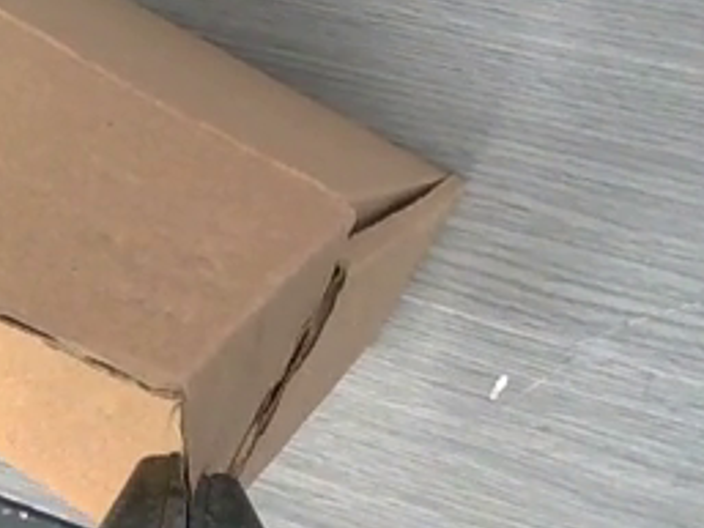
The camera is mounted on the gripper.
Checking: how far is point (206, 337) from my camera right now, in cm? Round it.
15cm.
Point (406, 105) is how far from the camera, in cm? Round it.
34cm.
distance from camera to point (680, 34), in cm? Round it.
32cm.
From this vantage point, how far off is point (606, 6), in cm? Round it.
32cm.
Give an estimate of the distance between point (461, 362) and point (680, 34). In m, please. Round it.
0.11m.
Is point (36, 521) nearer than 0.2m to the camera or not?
No.
